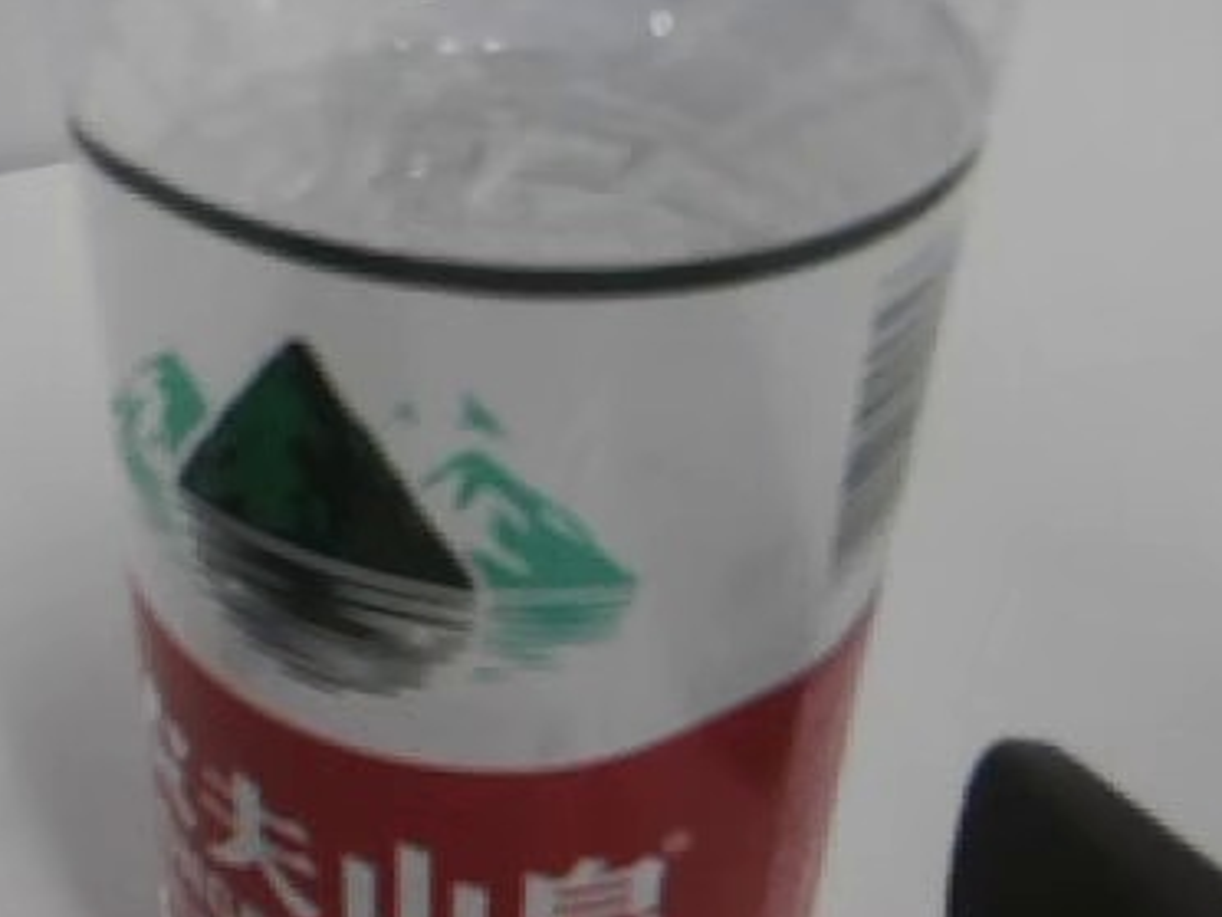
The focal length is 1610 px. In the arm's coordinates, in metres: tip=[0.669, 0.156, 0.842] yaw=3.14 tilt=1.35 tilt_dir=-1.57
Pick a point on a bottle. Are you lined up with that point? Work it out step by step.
Bottle: at (533, 806)
Going straight down, the gripper lands: below the picture
Offset right in the picture ≈ 0.006 m
Offset up in the picture ≈ -0.008 m (measured parallel to the ground, though from here the point appears above the landing spot)
Picture right, in the arm's axes = (cos(yaw), sin(yaw)) = (cos(3.14), sin(3.14)) = (-1.000, 0.002)
Picture up, in the arm's axes = (-sin(yaw), cos(yaw)) = (-0.002, -1.000)
Move = offset right · picture right + offset up · picture up = 0.006 · (-1.000, 0.002) + (-0.008) · (-0.002, -1.000) = (-0.006, 0.008) m
Goal = tip + move = (0.669, 0.156) + (-0.006, 0.008) = (0.663, 0.164) m
Distance to move = √((-0.006)² + 0.008²) = 0.010 m
Lined up (within 0.02 m)? 0.010 < 0.02, so yes
